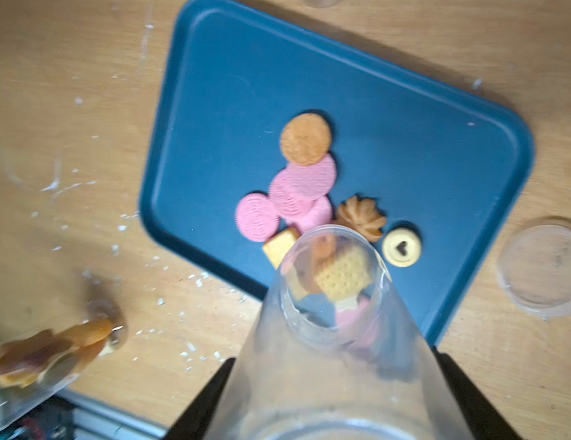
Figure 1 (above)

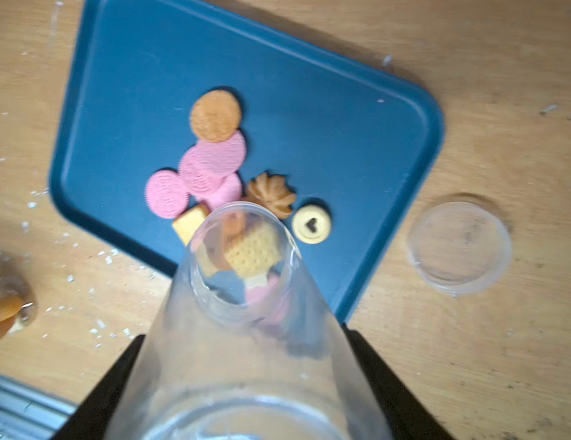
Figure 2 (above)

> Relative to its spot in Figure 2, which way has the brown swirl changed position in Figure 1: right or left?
right
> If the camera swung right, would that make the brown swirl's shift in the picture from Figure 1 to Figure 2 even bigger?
yes
